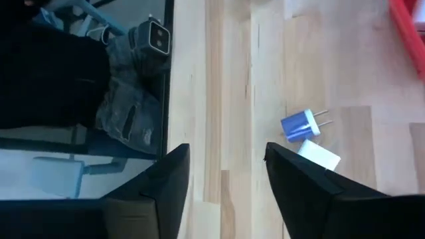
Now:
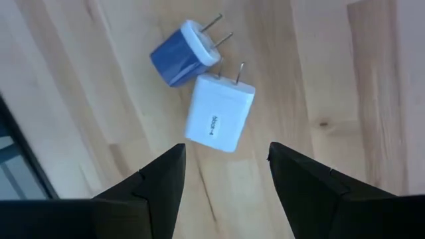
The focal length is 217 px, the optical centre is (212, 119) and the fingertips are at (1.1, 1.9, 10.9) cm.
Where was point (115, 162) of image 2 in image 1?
[221, 185]
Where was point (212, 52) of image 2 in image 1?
[318, 128]
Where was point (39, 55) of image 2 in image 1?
[204, 105]
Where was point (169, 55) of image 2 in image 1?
[293, 122]
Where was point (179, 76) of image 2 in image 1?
[295, 134]
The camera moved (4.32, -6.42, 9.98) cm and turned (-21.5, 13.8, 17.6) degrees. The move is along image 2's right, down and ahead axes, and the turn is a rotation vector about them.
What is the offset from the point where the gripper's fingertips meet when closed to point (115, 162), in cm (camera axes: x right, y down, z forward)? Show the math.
Match in image 1: (221, 185)
Lens distortion: small
With the camera's turn undone = (221, 185) rotated by (21.5, -13.8, -17.6) degrees = (176, 105)
Disparity in x = 176 − 115 = 61 px
Pixels from centre = 176 − 212 = -36 px
Depth = (focal length × move right − pixels from centre × move ahead) ÷ disparity = (217 × 4.32 − (-36) × 9.98) ÷ 61 = (937.44 − (-359.28)) ÷ 61 = 1296.72 ÷ 61 = 21.3 cm
Right of the camera = (x − centre x) × depth ÷ focal length = (115 − 212) × 21.3 ÷ 217 = -9.5 cm
Down from the camera = (y − centre y) × depth ÷ focal length = (162 − 119) × 21.3 ÷ 217 = 4.2 cm
From the fingertips = (right, down, depth) − fingertips = (-9.5, 4.2, 21.3) − (1.1, 1.9, 10.9) = (-10.6, 2.3, 10.4) cm
Between the fingers? no
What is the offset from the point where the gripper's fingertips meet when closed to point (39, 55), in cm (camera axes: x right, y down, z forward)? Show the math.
Match in image 1: (204, 105)
Lens distortion: small
With the camera's turn undone = (204, 105) rotated by (21.5, -13.8, -17.6) degrees = (128, 28)
Disparity in x = 128 − 39 = 89 px
Pixels from centre = 128 − 212 = -84 px
Depth = (focal length × move right − pixels from centre × move ahead) ÷ disparity = (217 × 4.32 − (-84) × 9.98) ÷ 89 = (937.44 − (-838.32)) ÷ 89 = 1775.76 ÷ 89 = 20.0 cm
Right of the camera ≈ -16.2 cm
Down from the camera ≈ -6.0 cm
From the fingertips = (right, down, depth) − fingertips = (-16.2, -6.0, 20.0) − (1.1, 1.9, 10.9) = (-17.3, -7.9, 9.1) cm
Between the fingers? no
